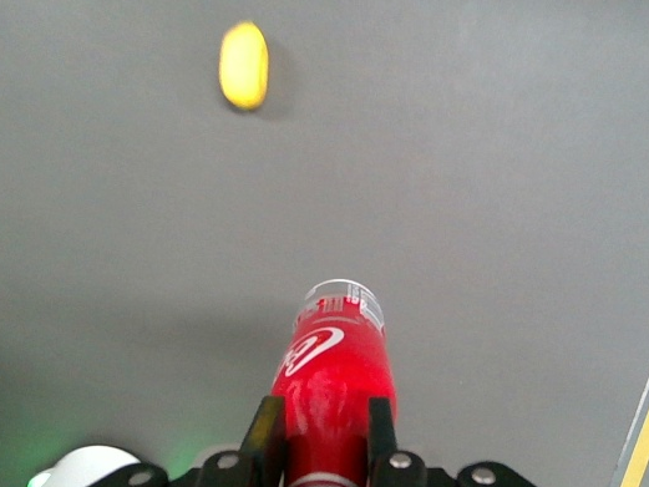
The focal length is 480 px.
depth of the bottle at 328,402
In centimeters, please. 14.8 cm
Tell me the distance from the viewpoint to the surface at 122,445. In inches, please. 25.9 in
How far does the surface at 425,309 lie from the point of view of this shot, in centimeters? 60.8 cm
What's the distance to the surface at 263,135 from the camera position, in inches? 23.1 in
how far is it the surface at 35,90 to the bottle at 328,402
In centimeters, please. 61.0 cm
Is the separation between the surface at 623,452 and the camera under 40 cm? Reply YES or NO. NO
